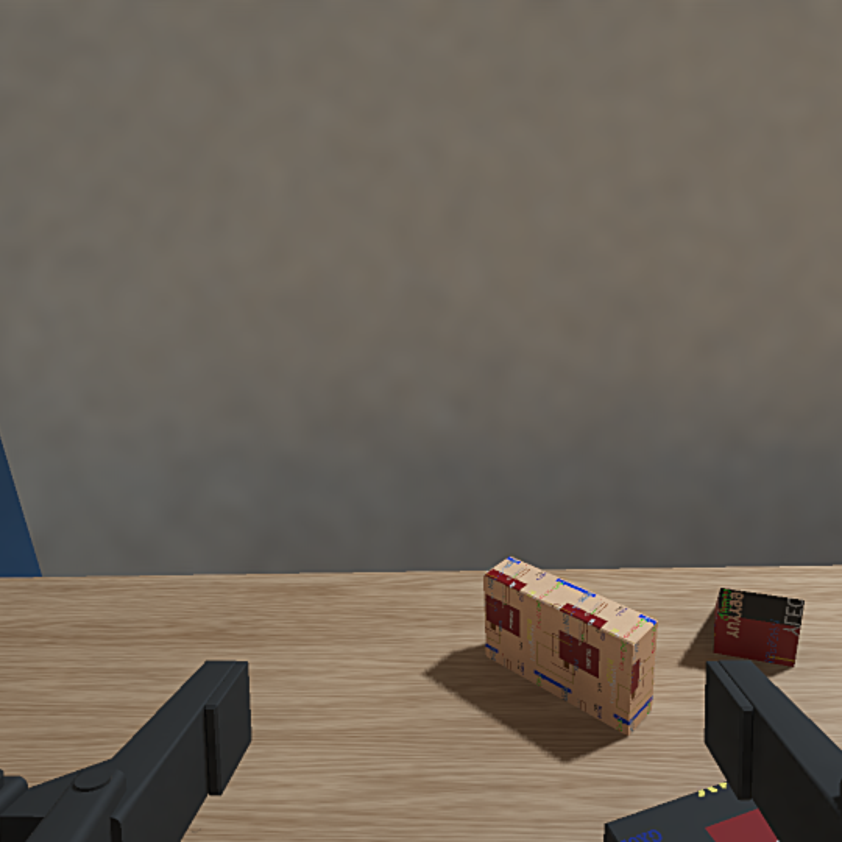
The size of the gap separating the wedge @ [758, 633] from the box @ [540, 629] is 0.064 metres.
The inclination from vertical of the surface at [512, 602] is 0 degrees.
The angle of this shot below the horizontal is 22 degrees.
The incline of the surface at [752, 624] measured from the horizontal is 90 degrees.
